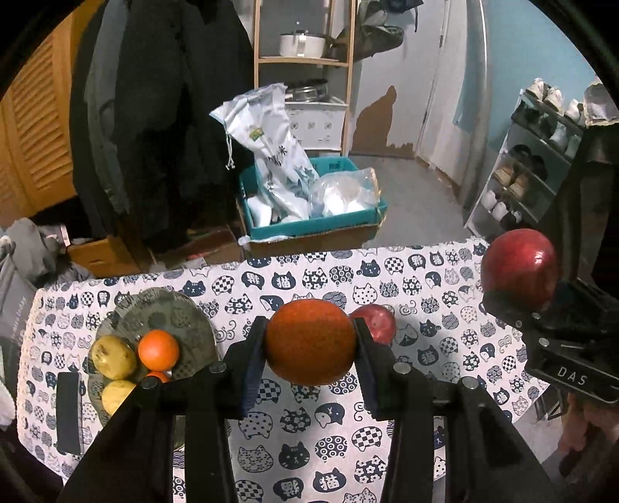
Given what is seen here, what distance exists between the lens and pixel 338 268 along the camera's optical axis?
402mm

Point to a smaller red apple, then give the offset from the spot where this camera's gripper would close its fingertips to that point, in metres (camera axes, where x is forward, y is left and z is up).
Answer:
(378, 323), offset (0.166, -0.094, -0.048)

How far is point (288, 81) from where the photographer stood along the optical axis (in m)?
0.745

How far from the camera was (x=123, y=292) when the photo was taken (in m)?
0.338

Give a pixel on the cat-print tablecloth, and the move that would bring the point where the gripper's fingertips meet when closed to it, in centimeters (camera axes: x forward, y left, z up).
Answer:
[426,282], offset (28.2, -22.6, -0.5)

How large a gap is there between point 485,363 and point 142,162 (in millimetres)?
779

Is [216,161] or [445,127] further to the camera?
[445,127]

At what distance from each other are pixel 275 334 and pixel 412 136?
2.001 m

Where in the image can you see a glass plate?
(170, 302)

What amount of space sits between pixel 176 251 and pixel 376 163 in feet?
4.759

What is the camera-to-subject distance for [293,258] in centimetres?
40.6

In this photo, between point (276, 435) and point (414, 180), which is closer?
point (276, 435)

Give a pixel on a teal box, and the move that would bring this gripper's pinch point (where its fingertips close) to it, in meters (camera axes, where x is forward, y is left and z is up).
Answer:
(309,225), offset (0.403, -0.004, 0.115)

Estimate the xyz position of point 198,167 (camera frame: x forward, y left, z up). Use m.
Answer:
(0.533, 0.281, 0.241)

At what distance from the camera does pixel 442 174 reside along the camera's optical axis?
1539 millimetres

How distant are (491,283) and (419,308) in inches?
10.81

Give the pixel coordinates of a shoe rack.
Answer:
(529, 182)

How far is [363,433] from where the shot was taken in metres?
0.243

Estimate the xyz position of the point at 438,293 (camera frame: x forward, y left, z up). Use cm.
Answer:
(40.2, -24.9, -6.2)

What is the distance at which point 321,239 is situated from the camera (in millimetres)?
580

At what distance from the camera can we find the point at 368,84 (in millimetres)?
1220

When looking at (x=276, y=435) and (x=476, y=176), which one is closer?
(x=276, y=435)
